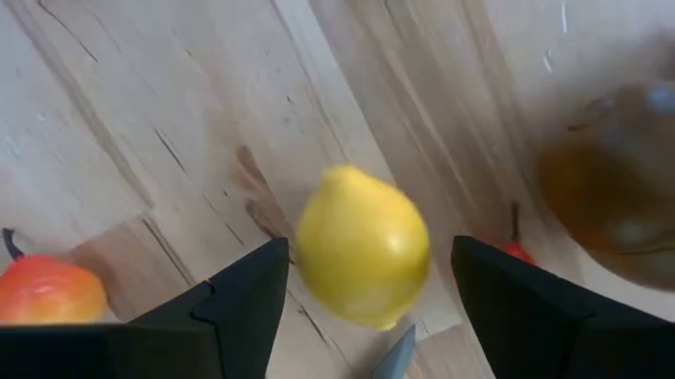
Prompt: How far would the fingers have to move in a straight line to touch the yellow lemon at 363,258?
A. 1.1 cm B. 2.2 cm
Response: A

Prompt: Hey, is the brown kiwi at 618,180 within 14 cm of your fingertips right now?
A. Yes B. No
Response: A

